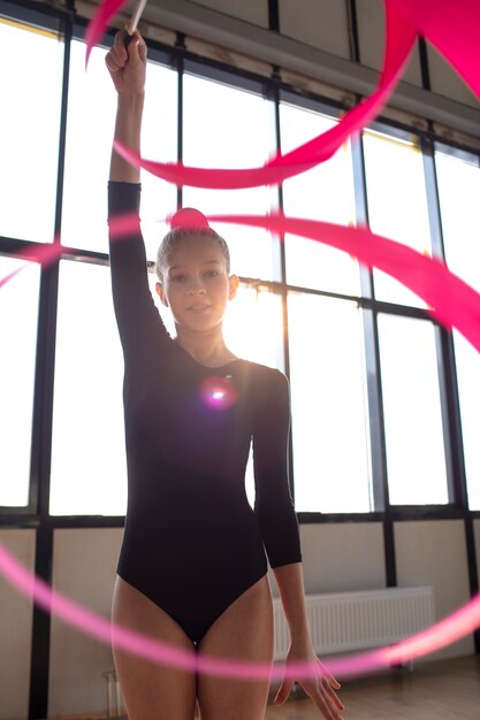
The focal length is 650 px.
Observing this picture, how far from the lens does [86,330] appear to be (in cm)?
349

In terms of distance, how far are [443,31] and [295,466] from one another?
3052 mm

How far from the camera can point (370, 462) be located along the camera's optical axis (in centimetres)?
438

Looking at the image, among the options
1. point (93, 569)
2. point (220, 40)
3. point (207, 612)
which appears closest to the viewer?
point (207, 612)

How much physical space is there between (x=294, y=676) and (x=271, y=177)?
1173mm

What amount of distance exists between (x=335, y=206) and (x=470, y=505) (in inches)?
92.9

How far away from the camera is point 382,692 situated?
3.42 meters

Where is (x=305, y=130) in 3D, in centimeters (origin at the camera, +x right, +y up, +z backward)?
(46, 160, -457)

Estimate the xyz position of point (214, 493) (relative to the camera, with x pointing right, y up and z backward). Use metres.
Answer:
(-0.04, -0.22, -1.07)

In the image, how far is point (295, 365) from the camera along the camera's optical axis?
4.12m

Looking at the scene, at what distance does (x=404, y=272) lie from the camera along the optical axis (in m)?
1.56

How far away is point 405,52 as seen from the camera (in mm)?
1496

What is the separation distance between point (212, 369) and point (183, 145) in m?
3.11

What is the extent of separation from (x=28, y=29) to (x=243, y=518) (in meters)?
3.50

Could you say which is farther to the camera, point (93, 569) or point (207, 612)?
point (93, 569)

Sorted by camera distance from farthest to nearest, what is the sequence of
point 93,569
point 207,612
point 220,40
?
point 220,40 > point 93,569 > point 207,612

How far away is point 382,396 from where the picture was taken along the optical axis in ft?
14.6

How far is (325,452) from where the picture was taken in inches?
163

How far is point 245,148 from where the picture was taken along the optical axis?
13.8 feet

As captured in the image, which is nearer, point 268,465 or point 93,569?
point 268,465

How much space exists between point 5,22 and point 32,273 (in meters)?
1.42

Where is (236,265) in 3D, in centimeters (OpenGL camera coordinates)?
(-2, 58, -401)
